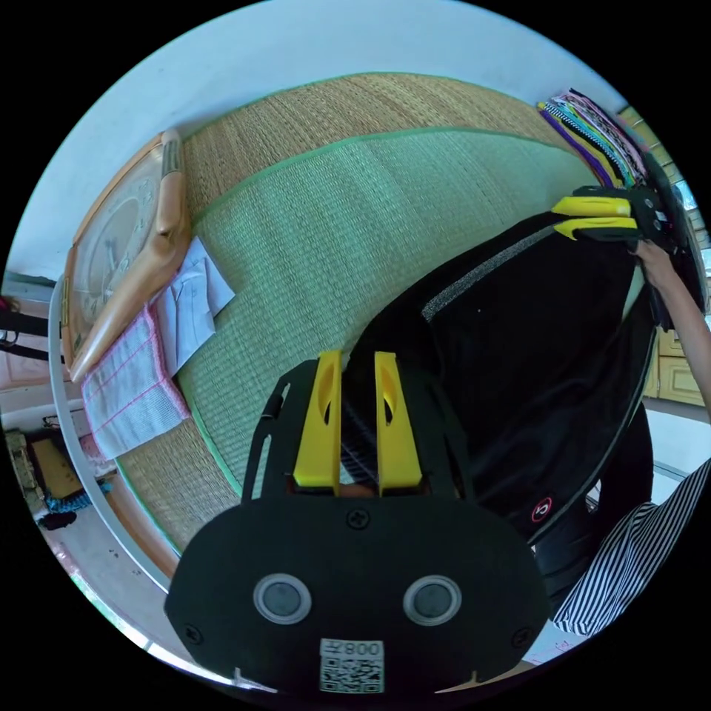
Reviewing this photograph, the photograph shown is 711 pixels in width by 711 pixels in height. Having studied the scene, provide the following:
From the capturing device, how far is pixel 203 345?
20.0cm

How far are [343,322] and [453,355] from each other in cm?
12.0

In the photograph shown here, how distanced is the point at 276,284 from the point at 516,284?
0.282 m

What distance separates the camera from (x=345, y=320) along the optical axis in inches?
8.06

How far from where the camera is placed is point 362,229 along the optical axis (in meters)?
0.199

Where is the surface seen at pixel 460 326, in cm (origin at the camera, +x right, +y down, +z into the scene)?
(10.8, -3.9, 20.5)

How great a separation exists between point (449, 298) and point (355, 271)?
0.338 feet

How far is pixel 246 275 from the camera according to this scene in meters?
0.198

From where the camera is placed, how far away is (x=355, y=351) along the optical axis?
205 mm

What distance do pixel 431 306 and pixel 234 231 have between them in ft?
0.801

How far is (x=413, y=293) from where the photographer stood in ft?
0.660

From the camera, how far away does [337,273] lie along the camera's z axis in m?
0.201

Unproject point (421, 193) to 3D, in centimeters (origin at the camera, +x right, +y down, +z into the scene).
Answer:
(7.6, -20.5, 19.7)

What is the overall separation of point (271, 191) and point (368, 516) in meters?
0.310

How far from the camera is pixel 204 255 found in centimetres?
18.9

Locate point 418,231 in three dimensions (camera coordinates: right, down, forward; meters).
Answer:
(0.067, -0.147, 0.201)

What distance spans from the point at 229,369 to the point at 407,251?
0.762ft

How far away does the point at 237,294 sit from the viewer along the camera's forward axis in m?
0.199
